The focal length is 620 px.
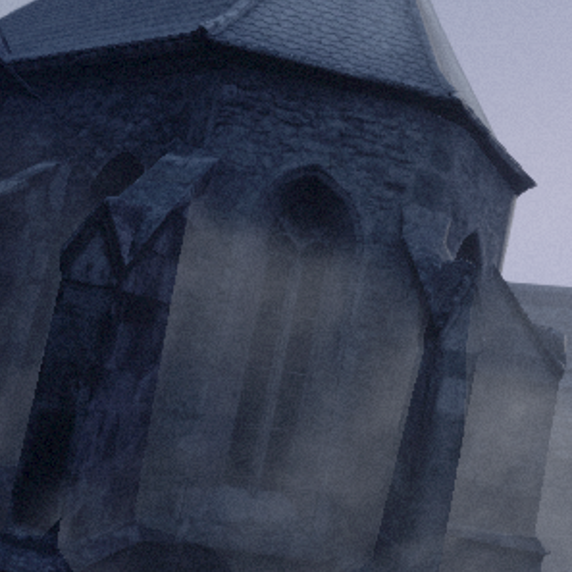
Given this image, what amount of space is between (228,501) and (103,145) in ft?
15.1

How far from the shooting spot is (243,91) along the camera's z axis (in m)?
6.97

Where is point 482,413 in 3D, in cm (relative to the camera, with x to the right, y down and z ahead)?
(288, 185, 860)

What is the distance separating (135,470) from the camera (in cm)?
633

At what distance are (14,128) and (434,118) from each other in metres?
5.98

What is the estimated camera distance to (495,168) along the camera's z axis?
8.34 meters

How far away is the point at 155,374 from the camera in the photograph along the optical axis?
251 inches

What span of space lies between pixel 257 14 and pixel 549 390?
20.7 feet

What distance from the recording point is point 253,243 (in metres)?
6.98

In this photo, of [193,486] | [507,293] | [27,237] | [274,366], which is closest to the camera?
[193,486]

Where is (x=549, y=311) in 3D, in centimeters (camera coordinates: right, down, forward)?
(1046, 97, 2307)

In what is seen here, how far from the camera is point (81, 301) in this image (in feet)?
18.3

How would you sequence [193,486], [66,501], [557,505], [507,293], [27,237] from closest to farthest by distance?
1. [66,501]
2. [193,486]
3. [27,237]
4. [507,293]
5. [557,505]

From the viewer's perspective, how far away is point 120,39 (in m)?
8.11

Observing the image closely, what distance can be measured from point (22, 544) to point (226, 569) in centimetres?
196

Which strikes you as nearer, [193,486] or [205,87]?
[193,486]

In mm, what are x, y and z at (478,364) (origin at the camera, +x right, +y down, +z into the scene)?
(2856, 1158, 8724)

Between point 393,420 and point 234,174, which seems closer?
point 393,420

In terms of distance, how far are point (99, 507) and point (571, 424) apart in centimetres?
1566

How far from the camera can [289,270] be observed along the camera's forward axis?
7.24 metres

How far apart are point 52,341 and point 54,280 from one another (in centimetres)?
281

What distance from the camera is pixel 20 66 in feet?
29.4

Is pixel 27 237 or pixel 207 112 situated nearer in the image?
pixel 207 112
